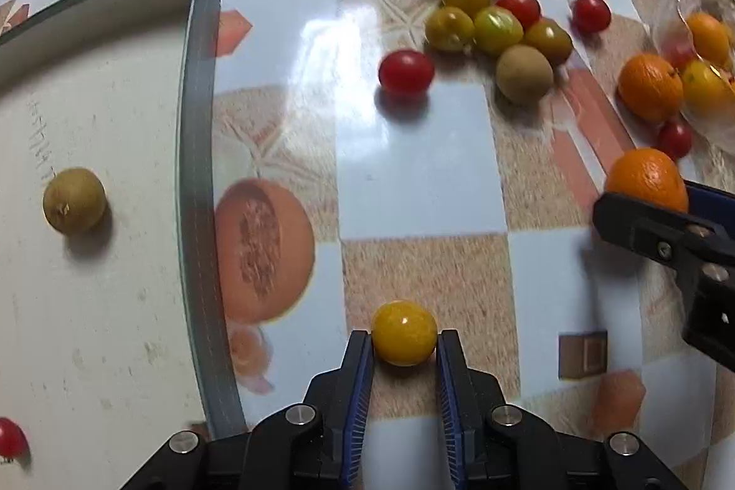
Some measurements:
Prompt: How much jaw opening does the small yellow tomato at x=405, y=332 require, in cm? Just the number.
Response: 2.1

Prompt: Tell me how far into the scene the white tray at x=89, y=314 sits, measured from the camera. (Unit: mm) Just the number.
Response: 115

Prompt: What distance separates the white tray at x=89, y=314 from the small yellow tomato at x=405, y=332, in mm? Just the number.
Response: 128

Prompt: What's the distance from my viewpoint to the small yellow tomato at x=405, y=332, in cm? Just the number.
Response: 11.5

